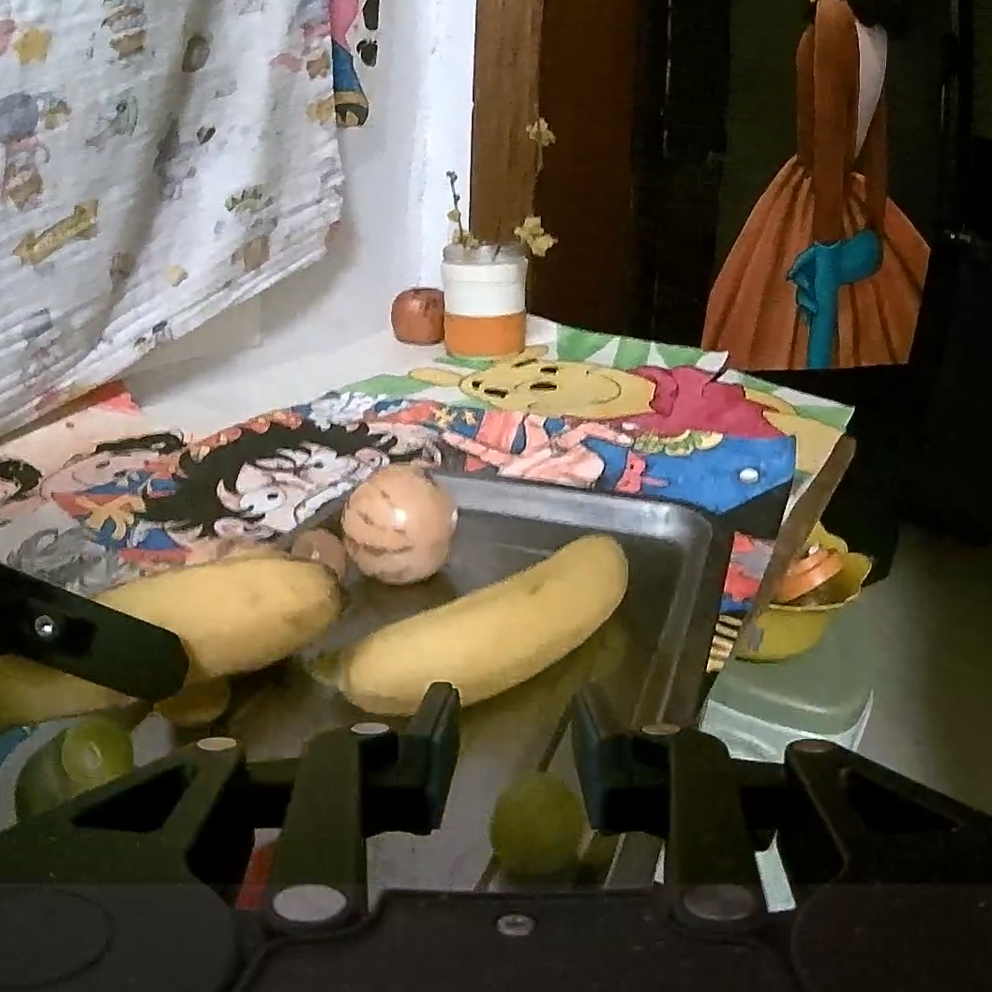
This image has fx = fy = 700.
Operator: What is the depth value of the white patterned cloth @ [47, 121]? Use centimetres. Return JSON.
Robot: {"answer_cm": 34.6}
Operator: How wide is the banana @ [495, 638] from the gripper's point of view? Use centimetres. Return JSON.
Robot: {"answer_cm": 3.7}
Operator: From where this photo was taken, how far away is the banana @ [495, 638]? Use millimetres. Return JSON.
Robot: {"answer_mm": 242}
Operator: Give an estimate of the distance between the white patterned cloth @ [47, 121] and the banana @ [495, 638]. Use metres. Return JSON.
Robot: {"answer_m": 0.469}
